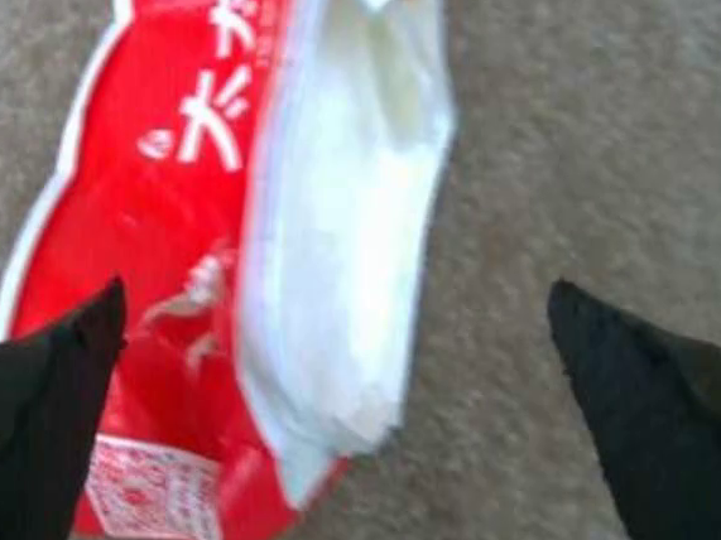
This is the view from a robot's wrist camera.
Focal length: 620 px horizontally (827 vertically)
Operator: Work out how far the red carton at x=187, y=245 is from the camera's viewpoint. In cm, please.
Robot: That's 12.6 cm.
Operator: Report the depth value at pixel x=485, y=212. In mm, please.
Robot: Close to 161 mm.
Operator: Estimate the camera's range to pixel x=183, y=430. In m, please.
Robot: Depth: 0.125 m.
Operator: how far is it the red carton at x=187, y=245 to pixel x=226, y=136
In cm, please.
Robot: Around 1.9 cm, point to point.
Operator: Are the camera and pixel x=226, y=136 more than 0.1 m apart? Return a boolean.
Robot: true
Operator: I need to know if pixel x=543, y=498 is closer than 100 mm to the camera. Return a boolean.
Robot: false
